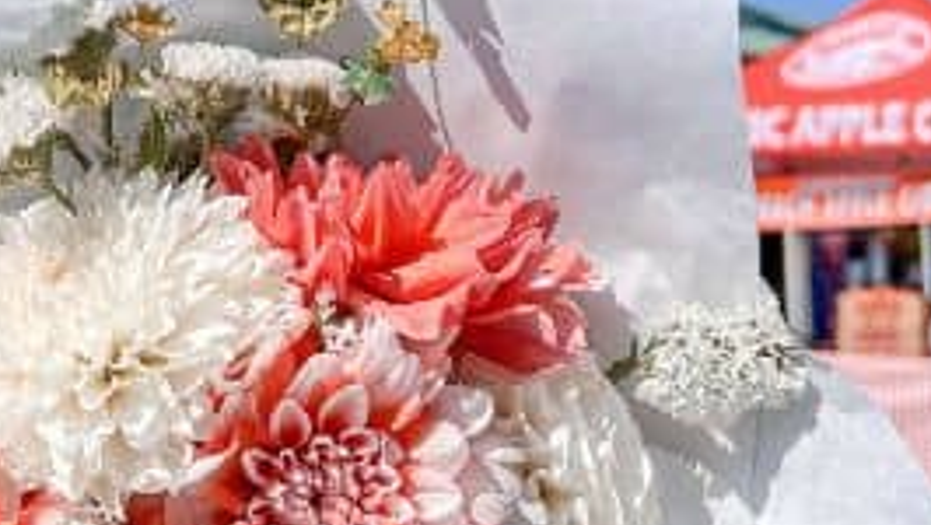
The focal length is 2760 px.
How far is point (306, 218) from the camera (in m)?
0.85
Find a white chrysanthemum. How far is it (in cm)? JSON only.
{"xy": [96, 330], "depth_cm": 83.5}
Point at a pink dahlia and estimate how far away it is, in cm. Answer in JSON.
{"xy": [421, 253], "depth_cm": 84.9}
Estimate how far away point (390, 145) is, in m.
0.87
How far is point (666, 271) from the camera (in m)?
0.87
